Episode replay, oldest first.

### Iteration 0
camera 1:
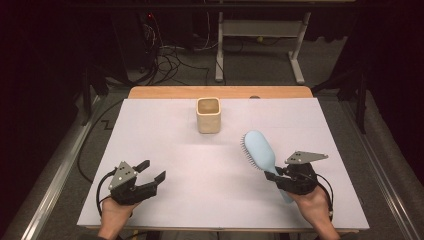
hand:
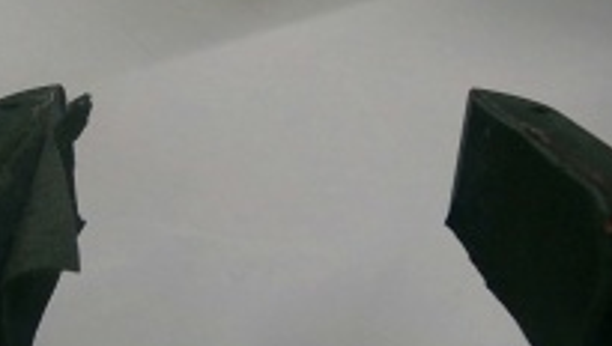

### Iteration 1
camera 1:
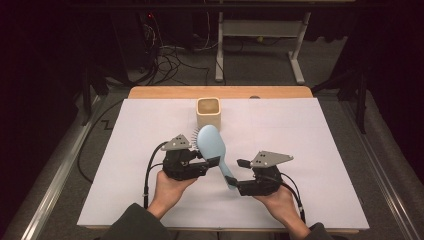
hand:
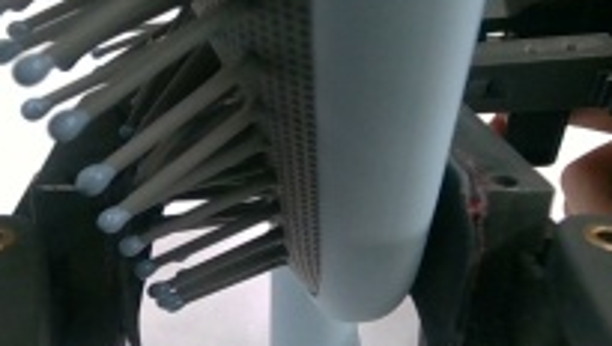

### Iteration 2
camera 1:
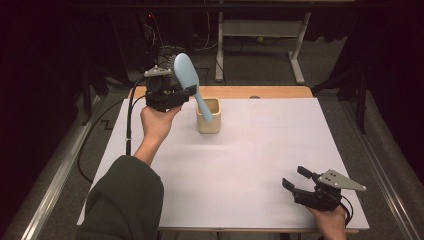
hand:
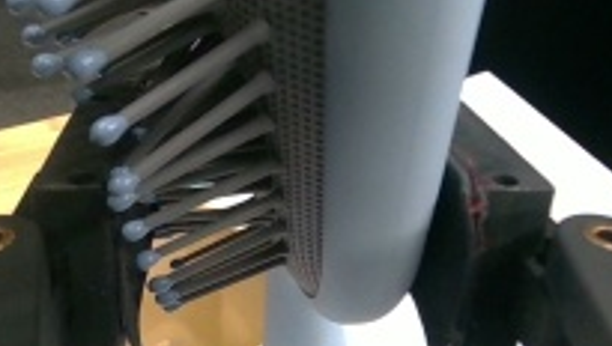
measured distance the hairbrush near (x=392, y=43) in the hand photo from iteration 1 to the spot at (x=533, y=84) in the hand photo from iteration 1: 5.3 inches
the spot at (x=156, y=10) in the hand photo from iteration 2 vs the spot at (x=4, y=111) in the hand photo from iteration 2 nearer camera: The spot at (x=156, y=10) in the hand photo from iteration 2
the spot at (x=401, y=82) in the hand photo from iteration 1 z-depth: 2.8 inches
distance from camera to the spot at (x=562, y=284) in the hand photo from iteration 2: 3.1 inches
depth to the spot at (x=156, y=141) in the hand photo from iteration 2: 3.2 inches
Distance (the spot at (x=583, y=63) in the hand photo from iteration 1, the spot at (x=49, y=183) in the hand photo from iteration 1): 6.0 inches
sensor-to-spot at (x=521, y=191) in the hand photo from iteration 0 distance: 3.8 inches
